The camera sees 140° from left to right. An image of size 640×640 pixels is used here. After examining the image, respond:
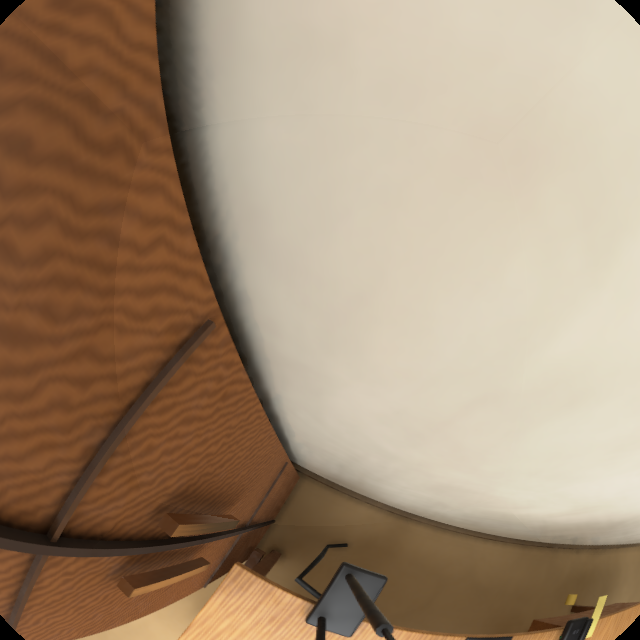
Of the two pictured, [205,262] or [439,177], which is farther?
[205,262]

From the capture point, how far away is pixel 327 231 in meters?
0.208

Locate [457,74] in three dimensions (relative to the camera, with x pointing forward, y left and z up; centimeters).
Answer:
(8.3, -7.5, 13.4)

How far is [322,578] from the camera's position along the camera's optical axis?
38.29 inches

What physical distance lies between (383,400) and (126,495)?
1.181 ft

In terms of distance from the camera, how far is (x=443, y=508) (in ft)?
2.517

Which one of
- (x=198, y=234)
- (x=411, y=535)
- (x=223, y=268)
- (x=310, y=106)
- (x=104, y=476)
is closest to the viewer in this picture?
(x=310, y=106)

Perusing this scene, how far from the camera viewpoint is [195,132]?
0.186m

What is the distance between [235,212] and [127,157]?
134mm

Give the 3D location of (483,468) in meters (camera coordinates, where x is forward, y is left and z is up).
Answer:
(0.376, -0.312, -0.283)

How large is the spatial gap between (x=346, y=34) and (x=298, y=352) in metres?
0.364

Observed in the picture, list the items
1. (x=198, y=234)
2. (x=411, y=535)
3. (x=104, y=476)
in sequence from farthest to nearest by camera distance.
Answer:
(x=411, y=535) → (x=198, y=234) → (x=104, y=476)

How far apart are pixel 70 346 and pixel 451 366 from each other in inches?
12.98

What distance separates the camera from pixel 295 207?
205mm

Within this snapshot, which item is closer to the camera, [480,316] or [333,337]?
[480,316]

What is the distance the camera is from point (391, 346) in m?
0.270

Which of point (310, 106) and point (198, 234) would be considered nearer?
point (310, 106)

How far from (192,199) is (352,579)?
2.918 feet

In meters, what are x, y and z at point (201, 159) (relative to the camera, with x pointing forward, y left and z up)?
(0.208, 0.117, 0.159)

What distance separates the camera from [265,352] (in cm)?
43.4

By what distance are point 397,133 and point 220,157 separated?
0.160 meters

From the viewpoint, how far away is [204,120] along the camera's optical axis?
173mm

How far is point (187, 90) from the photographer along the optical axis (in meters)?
0.152
